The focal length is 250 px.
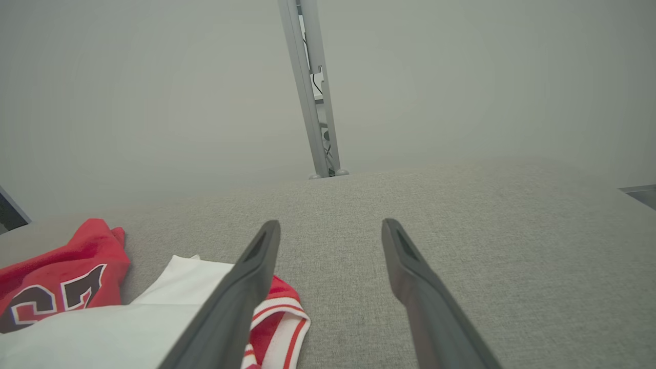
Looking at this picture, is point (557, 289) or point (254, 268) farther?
point (557, 289)

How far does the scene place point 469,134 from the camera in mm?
629

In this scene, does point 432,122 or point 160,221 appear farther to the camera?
point 432,122

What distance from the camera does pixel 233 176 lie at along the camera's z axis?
0.706m

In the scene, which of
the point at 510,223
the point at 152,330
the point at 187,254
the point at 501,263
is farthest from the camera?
the point at 187,254

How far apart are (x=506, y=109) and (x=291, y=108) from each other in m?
0.515

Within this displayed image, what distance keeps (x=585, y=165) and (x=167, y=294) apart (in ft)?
3.151

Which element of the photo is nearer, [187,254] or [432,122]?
[187,254]

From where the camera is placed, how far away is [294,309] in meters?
0.174

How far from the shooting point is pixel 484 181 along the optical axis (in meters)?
0.312

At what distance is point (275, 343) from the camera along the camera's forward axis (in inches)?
6.37

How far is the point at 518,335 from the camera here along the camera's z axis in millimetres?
152

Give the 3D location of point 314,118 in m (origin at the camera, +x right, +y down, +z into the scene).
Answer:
(-0.035, -0.221, 0.625)

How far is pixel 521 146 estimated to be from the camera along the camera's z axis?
63.8cm

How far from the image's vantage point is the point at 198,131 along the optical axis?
0.638 meters

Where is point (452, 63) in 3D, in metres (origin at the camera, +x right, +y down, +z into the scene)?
(0.274, -0.317, 0.546)

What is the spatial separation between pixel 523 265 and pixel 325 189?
0.240 metres

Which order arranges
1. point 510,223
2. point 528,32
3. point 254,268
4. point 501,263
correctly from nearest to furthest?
point 254,268, point 501,263, point 510,223, point 528,32

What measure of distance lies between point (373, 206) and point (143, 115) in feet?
2.125

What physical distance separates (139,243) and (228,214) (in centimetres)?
11.0

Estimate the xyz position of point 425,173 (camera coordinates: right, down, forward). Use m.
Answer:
(0.139, -0.047, 0.359)

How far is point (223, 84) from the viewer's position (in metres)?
0.579

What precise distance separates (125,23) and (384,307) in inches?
29.21
